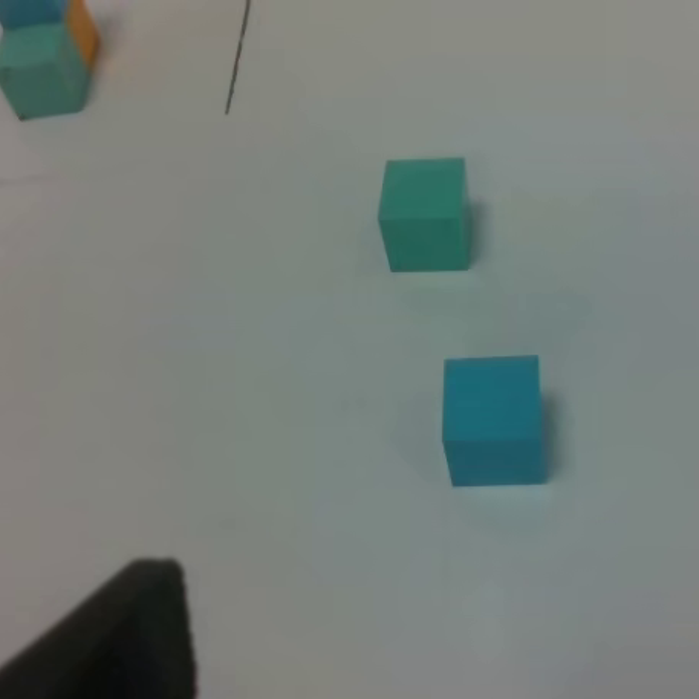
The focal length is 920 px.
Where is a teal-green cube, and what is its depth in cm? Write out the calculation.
Position in the image: (422, 214)
Endpoints: (422, 159), (425, 269)
Size in the image = √((425 − 422)² + (269 − 159)²) = 110 px
Physical size ≈ 5.2 cm
Distance = focal length × physical size / size in the image = 920 × 5.2 / 110 = 43.5 cm
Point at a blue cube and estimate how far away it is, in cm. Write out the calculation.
Position in the image: (494, 406)
Endpoints: (490, 359), (496, 484)
Size in the image = √((496 − 490)² + (484 − 359)²) = 125 px
Physical size ≈ 5.1 cm
Distance = focal length × physical size / size in the image = 920 × 5.1 / 125 = 37.5 cm
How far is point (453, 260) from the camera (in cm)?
44.7
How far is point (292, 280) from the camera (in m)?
0.459
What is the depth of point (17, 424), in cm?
41.5
